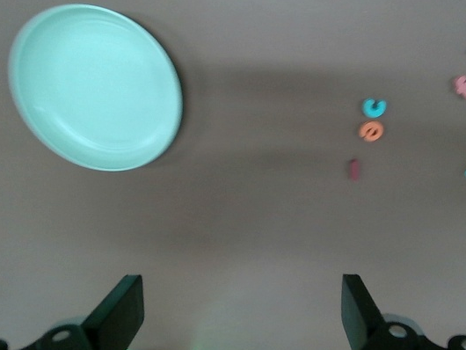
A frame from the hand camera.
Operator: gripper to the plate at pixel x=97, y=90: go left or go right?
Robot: left
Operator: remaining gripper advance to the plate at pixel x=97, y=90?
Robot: approx. 26.5 centimeters
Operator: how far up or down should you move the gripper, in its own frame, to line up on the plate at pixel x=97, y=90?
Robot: 11.8 centimeters up
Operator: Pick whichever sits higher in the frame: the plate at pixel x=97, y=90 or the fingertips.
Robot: the plate at pixel x=97, y=90
